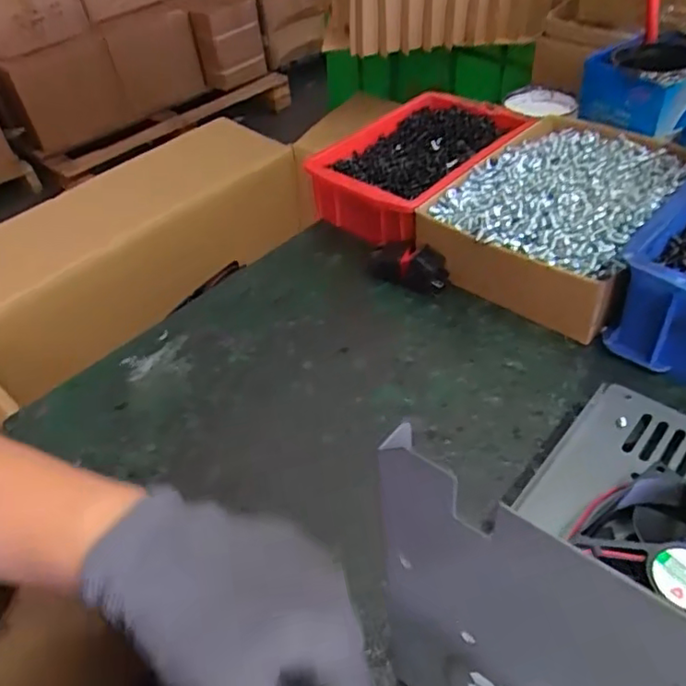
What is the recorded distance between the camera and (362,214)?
538 mm

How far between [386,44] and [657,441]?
0.643 metres

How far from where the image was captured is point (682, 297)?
0.372m

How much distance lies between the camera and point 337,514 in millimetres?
370

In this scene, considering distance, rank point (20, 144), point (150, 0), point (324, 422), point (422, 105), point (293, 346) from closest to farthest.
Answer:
1. point (324, 422)
2. point (293, 346)
3. point (422, 105)
4. point (20, 144)
5. point (150, 0)

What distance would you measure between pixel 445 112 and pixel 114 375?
40.7 centimetres

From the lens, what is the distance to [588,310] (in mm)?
431

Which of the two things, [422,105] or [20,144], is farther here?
[20,144]

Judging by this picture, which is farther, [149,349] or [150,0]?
[150,0]

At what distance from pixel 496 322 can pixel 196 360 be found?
0.232 metres

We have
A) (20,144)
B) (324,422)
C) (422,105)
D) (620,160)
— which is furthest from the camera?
(20,144)

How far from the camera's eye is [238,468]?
1.287 feet

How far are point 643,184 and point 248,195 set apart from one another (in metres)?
0.556

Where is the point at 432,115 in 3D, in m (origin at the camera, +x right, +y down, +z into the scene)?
(0.090, -0.229, 0.616)

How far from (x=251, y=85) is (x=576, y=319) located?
2.343m

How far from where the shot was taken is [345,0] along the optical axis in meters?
0.852

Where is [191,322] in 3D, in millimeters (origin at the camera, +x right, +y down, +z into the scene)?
(-125, -17, 505)

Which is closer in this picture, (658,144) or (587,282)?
(587,282)

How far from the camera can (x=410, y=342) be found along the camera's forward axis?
0.464 metres

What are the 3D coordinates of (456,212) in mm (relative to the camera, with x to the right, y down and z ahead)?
(91, -105, 491)

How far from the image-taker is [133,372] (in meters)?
0.460

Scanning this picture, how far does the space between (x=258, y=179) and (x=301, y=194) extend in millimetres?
65

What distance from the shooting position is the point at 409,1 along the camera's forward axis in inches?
30.84
